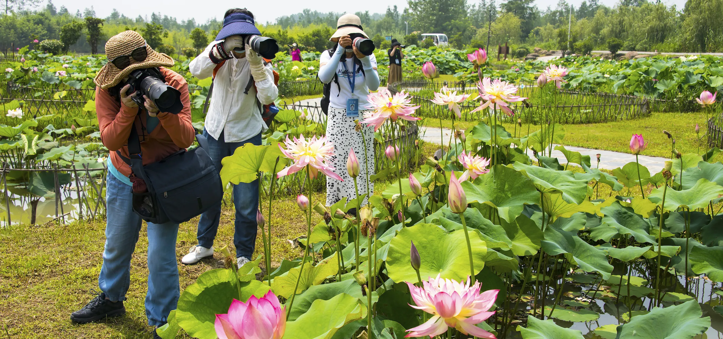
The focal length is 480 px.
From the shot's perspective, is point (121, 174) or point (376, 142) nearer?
point (121, 174)

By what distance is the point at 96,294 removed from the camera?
2299 millimetres

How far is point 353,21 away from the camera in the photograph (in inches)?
126

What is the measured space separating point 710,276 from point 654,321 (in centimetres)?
59

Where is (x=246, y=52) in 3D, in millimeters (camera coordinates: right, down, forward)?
(-563, -578, 2373)

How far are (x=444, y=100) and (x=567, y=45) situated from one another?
37180mm

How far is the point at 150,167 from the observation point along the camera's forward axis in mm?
1783

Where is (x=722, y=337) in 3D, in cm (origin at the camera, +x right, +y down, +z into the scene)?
(138, 64, 185)

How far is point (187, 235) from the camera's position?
3207mm

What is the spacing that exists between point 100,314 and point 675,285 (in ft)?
8.56

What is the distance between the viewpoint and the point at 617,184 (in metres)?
2.48

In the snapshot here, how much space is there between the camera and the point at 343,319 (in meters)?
0.97

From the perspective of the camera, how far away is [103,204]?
3486 mm

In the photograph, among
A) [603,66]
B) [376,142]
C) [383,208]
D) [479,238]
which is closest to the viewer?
[479,238]

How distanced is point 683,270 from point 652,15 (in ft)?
124

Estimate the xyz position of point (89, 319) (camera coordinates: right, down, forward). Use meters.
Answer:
(-1.19, 0.65, 2.11)

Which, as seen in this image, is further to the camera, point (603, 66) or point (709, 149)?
point (603, 66)

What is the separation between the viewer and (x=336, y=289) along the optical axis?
1.31m

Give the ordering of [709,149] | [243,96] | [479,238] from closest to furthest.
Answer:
[479,238] < [243,96] < [709,149]

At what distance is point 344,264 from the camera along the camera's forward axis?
64.8 inches

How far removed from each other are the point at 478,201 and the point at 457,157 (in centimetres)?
72

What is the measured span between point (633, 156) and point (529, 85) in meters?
8.15

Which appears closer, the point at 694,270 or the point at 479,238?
the point at 479,238
